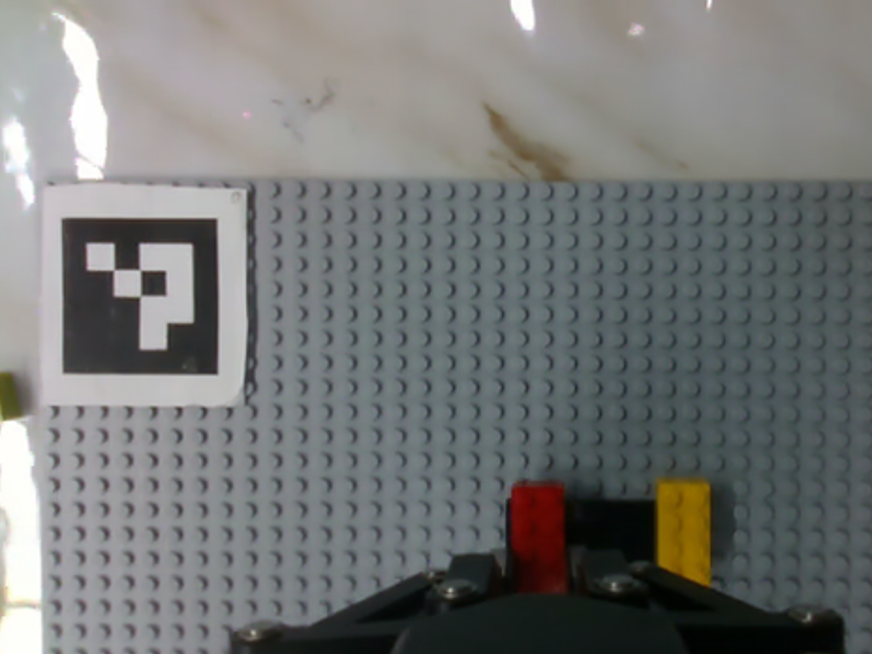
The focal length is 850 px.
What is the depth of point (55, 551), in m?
0.28
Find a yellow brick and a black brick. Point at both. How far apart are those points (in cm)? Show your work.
Yellow brick: pixel (685, 530), depth: about 26.3 cm
Black brick: pixel (606, 517), depth: about 27.1 cm
Gap in the image plane: about 2.4 cm
Depth gap = 27.1 - 26.3 = 0.8 cm
Total distance = sqrt(gap in the image plane^2 + depth gap^2) = sqrt(2.4^2 + 0.8^2) = 2.5 cm
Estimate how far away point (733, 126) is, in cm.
27.6
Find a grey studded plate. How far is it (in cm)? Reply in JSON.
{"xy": [508, 322], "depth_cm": 27.6}
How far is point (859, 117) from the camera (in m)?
0.28
